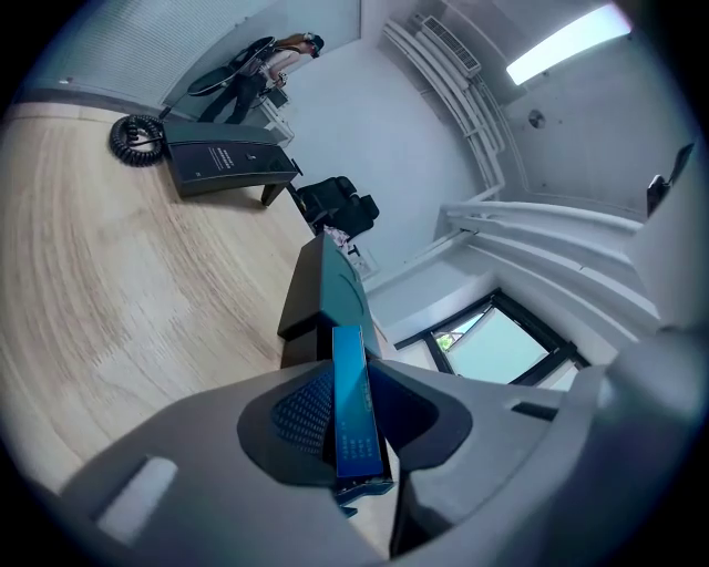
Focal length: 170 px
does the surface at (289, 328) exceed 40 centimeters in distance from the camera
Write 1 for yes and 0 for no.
0

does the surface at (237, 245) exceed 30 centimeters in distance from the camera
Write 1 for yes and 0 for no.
0

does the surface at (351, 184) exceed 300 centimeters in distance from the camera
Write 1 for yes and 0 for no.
0

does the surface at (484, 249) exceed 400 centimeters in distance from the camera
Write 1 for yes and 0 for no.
0

